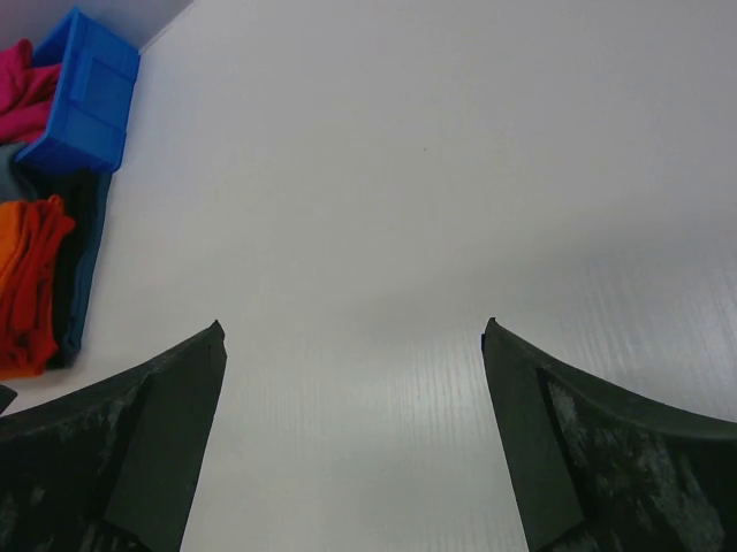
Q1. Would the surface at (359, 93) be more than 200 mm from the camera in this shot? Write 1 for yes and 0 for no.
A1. 1

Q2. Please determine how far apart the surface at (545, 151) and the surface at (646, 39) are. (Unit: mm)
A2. 71 mm

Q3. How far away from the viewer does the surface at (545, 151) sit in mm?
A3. 242 mm

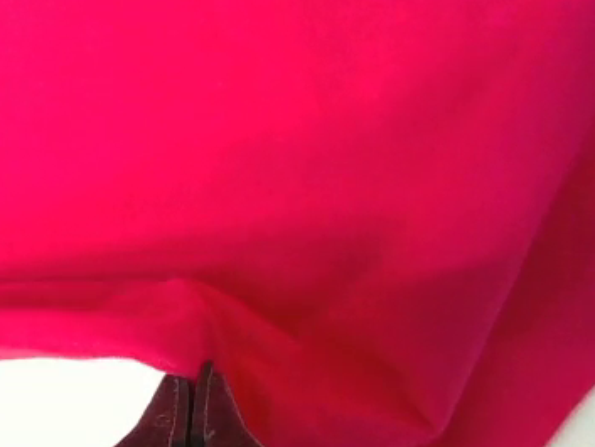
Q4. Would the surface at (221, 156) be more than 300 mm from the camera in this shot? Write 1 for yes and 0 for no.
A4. 0

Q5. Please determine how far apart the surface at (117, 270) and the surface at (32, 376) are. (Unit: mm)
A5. 76 mm

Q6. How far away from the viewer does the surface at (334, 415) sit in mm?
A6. 182 mm

